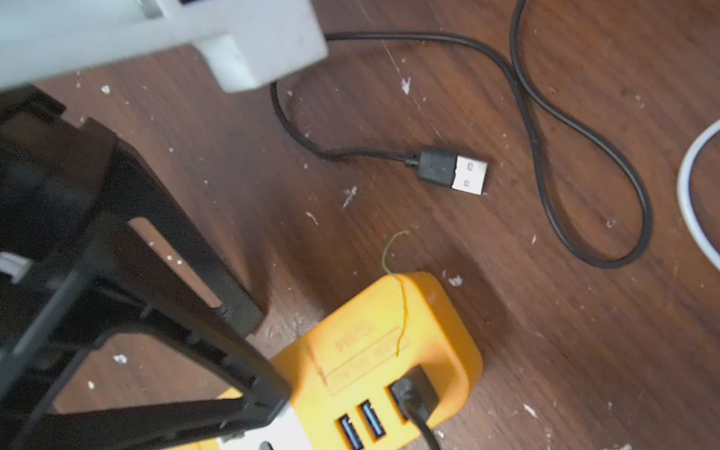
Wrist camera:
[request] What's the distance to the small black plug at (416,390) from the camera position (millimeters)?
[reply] about 117 millimeters
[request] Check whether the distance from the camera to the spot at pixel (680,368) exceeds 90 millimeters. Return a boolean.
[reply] true
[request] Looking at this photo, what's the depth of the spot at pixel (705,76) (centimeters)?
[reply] about 12.4 centimeters
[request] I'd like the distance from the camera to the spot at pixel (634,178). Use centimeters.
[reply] about 12.9 centimeters
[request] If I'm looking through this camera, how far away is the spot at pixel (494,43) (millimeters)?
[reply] about 157 millimeters
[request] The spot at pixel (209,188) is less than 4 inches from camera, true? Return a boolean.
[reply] false
